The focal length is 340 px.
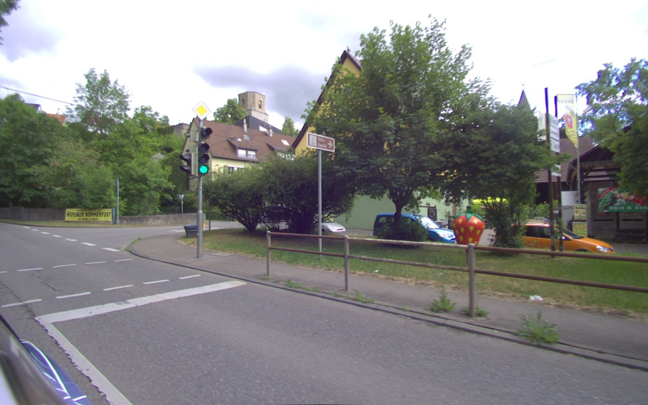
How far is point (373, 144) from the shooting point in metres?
11.0

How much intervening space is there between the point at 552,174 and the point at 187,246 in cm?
1256

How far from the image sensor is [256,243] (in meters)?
13.8

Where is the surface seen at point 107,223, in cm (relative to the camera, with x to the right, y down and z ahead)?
(-1760, 176, 2795)

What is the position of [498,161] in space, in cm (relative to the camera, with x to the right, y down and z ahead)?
(465, -100, 870)

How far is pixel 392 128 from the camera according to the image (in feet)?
32.0

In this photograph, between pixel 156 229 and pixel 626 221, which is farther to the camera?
pixel 156 229

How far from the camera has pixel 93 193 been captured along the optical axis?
28197 millimetres

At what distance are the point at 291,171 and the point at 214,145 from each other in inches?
1424

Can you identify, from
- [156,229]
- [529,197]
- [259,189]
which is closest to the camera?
[529,197]

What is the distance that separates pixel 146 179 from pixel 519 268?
32.7 m

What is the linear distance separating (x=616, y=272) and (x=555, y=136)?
13.2ft

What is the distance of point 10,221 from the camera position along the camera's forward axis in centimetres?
3049

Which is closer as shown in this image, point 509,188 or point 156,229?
point 509,188

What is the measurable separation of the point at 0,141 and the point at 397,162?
40.3 metres

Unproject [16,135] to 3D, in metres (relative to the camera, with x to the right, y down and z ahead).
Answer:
(-32.32, -6.83, 35.99)

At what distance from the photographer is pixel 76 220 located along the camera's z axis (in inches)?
1109

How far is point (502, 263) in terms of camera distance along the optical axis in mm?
8096

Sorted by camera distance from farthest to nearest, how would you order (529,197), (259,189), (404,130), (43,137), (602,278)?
1. (43,137)
2. (259,189)
3. (404,130)
4. (529,197)
5. (602,278)

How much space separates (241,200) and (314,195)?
4.87 meters

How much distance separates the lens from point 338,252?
1039cm

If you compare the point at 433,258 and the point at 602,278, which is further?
the point at 433,258

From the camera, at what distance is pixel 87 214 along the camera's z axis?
2813cm
